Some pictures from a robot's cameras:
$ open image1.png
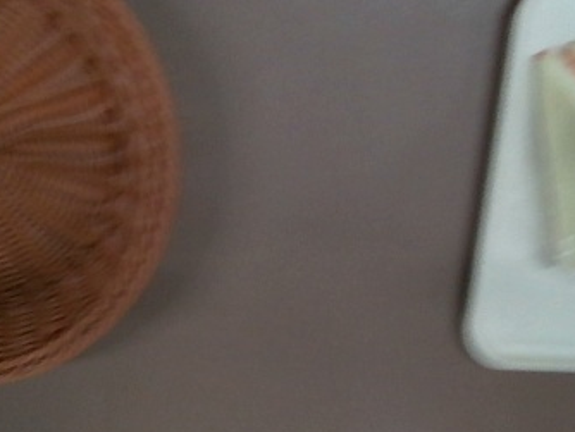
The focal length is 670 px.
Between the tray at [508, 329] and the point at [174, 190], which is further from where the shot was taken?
The tray at [508, 329].
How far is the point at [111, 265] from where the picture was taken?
40.0 cm.
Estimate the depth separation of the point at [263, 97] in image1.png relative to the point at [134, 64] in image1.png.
6.6 cm.
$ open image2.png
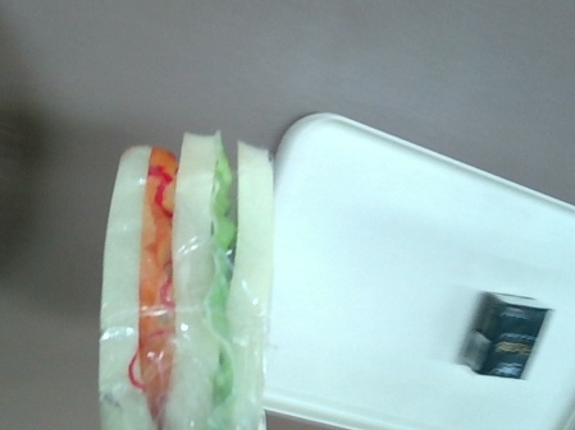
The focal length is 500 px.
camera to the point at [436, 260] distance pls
43.5 cm.
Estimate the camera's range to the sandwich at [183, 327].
10.0 cm.
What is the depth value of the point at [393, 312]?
43.9 cm.
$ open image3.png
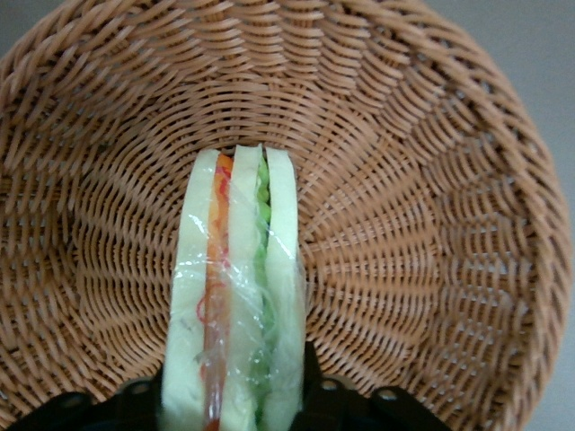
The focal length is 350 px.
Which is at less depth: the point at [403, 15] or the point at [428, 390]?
The point at [403, 15].
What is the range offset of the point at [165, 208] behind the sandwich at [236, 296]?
7.0 cm.
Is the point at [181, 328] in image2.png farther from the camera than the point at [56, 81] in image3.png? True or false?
False.
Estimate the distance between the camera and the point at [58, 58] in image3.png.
15.1 cm.
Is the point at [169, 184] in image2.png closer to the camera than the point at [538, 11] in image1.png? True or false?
True.
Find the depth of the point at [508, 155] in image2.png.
42.4 cm.
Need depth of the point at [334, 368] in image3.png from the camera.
21.1 cm.
